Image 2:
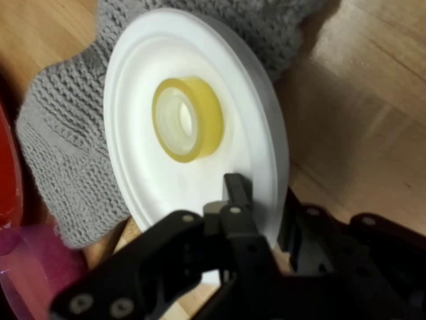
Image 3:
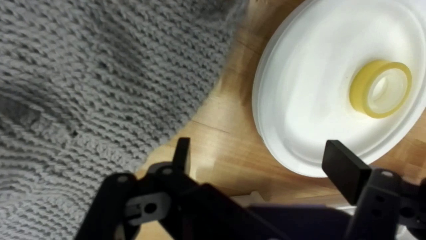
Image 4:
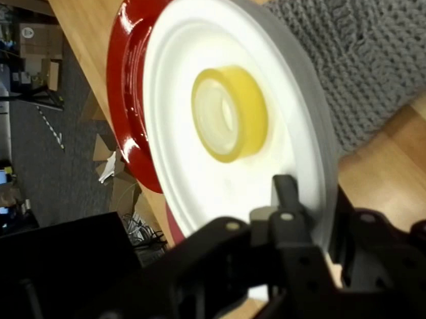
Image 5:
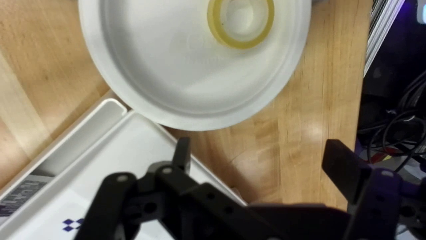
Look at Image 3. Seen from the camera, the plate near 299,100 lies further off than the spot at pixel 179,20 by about 4.2 centimetres.
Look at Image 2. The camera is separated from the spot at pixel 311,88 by 17.3 centimetres.
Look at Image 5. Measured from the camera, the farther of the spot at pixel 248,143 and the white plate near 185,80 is the spot at pixel 248,143.
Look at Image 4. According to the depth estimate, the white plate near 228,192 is 23.0 centimetres from the camera.
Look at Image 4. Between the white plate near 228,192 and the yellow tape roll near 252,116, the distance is 6.4 centimetres.
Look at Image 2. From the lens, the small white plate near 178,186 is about 20.1 centimetres away.
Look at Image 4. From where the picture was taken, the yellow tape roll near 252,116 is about 18.3 centimetres away.
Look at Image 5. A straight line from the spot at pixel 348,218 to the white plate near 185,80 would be 13.3 centimetres long.
